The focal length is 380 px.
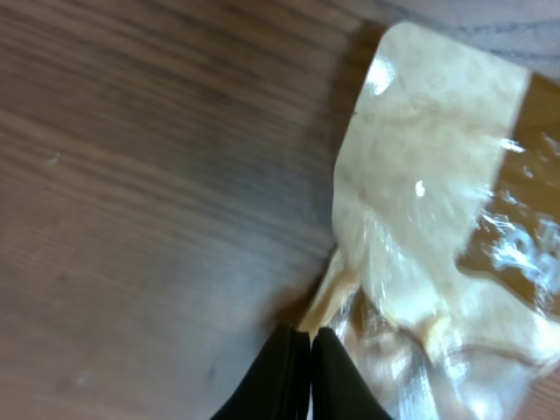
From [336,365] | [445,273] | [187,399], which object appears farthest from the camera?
[187,399]

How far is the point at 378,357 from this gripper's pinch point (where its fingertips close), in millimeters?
107

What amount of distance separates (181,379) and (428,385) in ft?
0.440

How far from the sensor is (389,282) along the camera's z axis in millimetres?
167

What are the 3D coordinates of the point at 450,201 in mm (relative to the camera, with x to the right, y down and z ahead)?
(68, -4, 147)

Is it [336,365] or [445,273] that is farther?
[445,273]

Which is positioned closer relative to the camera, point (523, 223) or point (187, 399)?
point (523, 223)

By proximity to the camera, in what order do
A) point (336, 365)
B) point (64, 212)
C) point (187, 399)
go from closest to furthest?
point (336, 365), point (64, 212), point (187, 399)

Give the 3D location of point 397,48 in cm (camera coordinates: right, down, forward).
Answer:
(4.1, -5.6, 12.9)

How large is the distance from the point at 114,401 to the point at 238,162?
0.576 feet

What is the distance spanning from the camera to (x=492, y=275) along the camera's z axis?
0.515 feet

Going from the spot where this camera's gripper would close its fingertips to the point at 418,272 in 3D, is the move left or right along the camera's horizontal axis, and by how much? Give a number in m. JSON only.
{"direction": "right", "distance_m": 0.056}

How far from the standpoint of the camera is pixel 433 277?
163mm

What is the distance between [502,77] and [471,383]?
0.477ft

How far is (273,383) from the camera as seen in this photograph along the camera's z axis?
65mm

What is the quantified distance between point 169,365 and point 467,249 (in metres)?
0.167

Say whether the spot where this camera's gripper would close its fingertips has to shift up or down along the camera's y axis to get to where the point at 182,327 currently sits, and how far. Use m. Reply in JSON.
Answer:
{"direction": "down", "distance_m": 0.027}

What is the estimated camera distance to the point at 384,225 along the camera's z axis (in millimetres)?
158

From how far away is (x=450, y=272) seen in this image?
161 millimetres

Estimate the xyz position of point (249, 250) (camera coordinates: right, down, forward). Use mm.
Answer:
(-14, 18, 173)

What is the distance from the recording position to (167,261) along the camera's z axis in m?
0.184

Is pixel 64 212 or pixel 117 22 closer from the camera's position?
pixel 117 22

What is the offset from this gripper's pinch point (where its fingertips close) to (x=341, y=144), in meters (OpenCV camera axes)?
(0.019, -0.060, 0.052)

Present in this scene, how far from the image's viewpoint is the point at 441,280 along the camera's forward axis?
0.163 m

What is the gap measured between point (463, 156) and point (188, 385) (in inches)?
7.36

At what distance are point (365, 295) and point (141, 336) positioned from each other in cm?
12.2

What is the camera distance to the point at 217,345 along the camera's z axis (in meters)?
0.201
